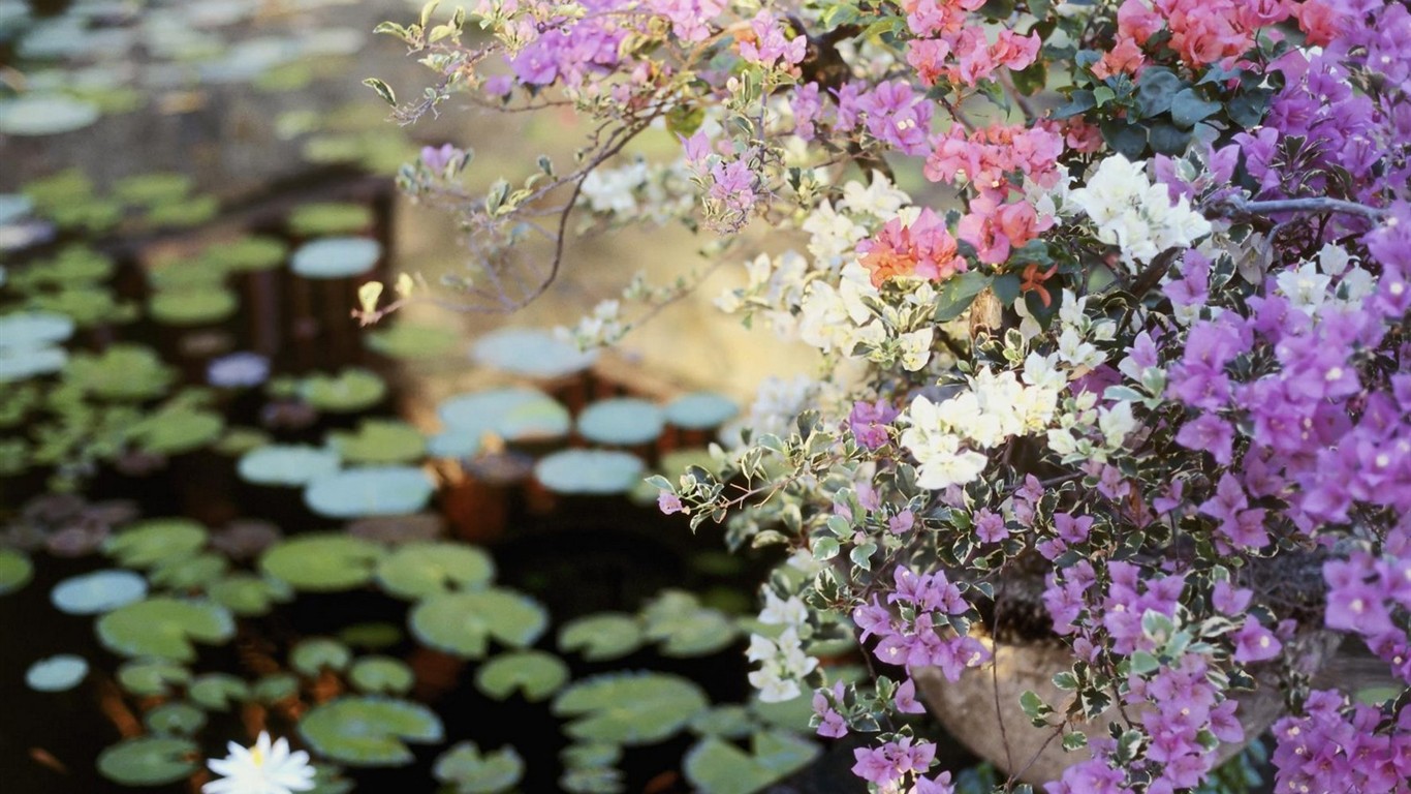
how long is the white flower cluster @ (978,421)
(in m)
0.15 m

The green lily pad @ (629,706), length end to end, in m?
0.23 m

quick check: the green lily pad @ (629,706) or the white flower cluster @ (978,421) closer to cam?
the white flower cluster

